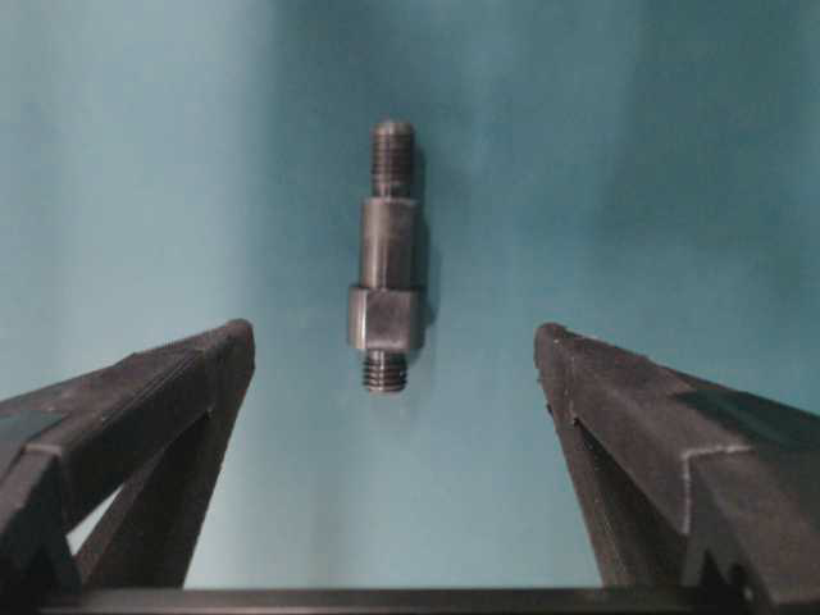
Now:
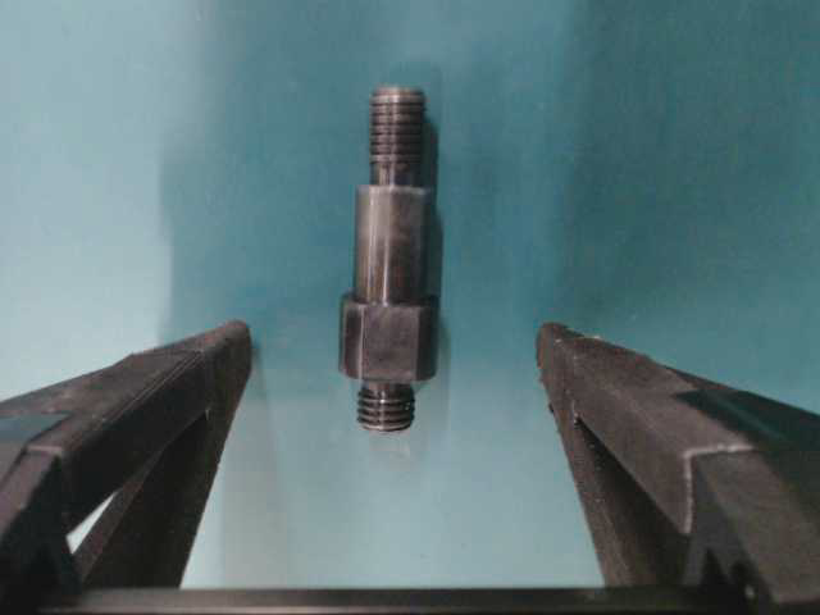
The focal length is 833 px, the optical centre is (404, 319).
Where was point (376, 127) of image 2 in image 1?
[376, 153]
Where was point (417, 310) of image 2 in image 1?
[409, 294]
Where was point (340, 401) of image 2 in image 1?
[345, 366]
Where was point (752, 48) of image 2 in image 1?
[670, 89]
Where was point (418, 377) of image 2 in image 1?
[410, 347]
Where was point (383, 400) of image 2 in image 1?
[383, 366]
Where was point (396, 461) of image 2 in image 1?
[393, 417]
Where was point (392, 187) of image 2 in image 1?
[389, 199]
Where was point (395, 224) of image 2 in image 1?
[392, 228]
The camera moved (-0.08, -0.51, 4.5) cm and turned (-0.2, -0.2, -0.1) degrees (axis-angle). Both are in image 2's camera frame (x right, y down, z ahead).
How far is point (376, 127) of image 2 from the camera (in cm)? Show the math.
In image 1: (376, 153)
Lens distortion: small
With the camera's turn undone = (376, 153) rotated by (0.2, 0.2, 0.1) degrees = (379, 150)
Disparity in y = 150 - 127 = 23 px
Pixels from centre = 150 - 319 = -169 px
Depth = (focal length × move down - pixels from centre × move ahead) / disparity = (833 × (-0.51) - (-169) × 4.5) / 23 = (-424.83 - (-760.5)) / 23 = 335.67 / 23 = 14.6 cm
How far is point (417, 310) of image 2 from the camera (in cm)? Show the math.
In image 1: (409, 294)
Lens distortion: small
With the camera's turn undone = (409, 294) rotated by (0.2, 0.2, 0.1) degrees = (412, 291)
Disparity in y = 291 - 310 = -19 px
Pixels from centre = 291 - 319 = -28 px
Depth = (focal length × move down - pixels from centre × move ahead) / disparity = (833 × (-0.51) - (-28) × 4.5) / (-19) = (-424.83 - (-126)) / (-19) = -298.83 / (-19) = 15.7 cm
